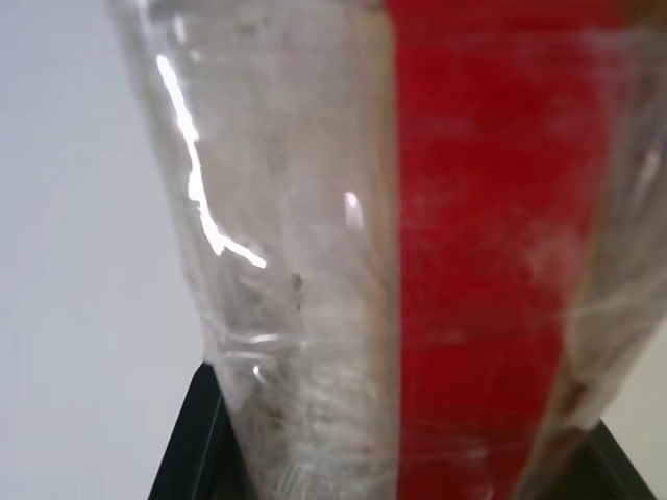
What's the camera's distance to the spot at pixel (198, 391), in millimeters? Close to 73 mm.
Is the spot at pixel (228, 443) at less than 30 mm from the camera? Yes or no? No
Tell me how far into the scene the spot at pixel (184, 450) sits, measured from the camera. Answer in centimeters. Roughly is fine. Its depth is about 6 cm.
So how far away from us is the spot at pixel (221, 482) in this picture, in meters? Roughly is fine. Looks like 0.06 m.
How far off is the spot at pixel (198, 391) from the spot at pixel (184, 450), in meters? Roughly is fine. It comes to 0.01 m.
